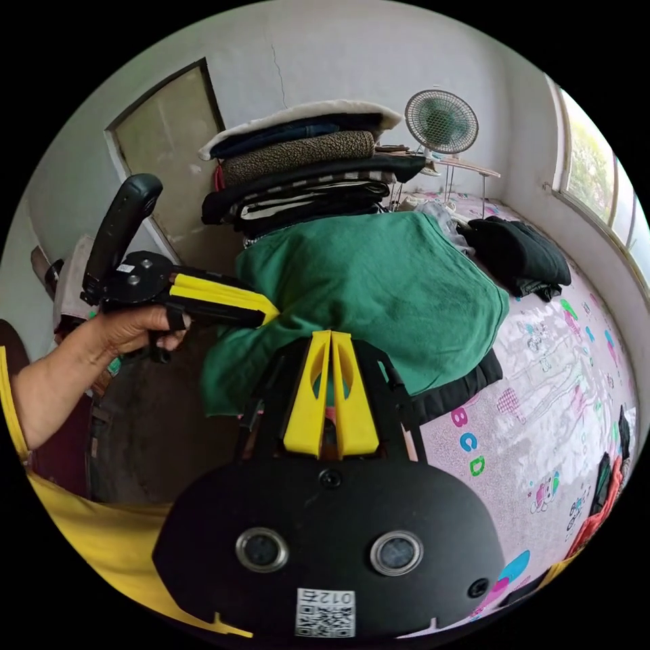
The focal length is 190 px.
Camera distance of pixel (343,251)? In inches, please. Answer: 9.3 in
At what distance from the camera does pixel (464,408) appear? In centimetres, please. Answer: 33.6 cm
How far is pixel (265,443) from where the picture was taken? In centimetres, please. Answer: 5.8 cm
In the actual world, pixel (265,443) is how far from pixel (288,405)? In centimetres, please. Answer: 1.8 cm
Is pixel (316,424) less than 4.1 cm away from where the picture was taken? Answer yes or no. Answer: no
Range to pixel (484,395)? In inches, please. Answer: 13.5 in
